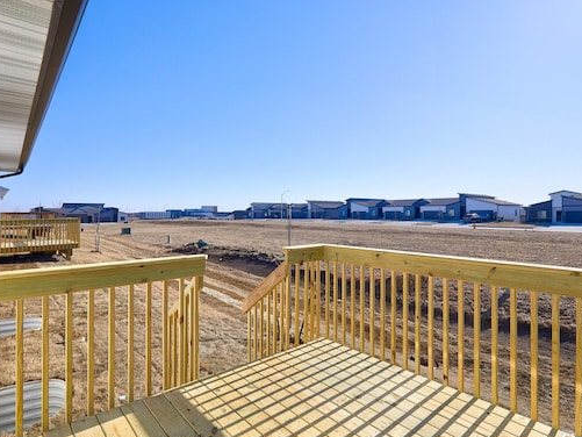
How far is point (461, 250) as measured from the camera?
1330 centimetres

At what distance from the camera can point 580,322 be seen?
1.93m

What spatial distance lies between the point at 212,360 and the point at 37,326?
340 cm

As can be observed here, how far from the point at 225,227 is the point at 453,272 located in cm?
3251

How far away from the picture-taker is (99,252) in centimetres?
1618

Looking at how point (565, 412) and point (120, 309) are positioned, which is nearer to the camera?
point (565, 412)

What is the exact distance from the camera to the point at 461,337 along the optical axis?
2.65 meters

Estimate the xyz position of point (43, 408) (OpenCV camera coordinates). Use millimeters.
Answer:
(-1503, 1165, 2216)

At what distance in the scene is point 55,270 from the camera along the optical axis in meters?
2.29

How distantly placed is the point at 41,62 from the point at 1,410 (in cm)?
378

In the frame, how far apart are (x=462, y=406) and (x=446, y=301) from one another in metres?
0.75

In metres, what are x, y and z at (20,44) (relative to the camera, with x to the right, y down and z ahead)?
(-1.83, -1.18, 2.47)

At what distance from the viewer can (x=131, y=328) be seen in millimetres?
2525

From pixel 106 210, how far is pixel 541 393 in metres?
69.3

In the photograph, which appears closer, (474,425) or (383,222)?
(474,425)

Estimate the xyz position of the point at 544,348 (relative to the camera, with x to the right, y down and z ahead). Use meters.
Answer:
(4.27, 2.18, 5.35)

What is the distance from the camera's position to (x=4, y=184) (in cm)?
1955

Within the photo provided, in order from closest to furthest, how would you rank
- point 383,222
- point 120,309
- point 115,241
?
point 120,309 → point 115,241 → point 383,222

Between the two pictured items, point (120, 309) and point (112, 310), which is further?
point (120, 309)

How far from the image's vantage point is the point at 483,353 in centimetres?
529

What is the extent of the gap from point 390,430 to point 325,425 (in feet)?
1.38

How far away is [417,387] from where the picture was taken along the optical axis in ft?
8.85

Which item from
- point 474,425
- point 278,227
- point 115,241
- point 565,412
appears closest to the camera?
point 474,425
